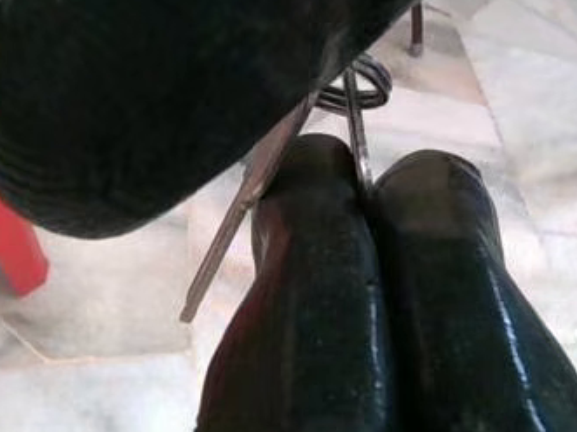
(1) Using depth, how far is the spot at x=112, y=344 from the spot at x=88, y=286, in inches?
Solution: 3.5 inches.
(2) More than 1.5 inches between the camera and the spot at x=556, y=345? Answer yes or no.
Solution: Yes.
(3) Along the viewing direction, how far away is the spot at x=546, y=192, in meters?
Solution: 1.131 meters.
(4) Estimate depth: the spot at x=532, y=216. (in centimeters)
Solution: 109.0 centimeters.
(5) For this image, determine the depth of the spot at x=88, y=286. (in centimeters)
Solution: 90.1 centimeters.
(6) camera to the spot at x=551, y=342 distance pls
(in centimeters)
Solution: 6.5 centimeters.
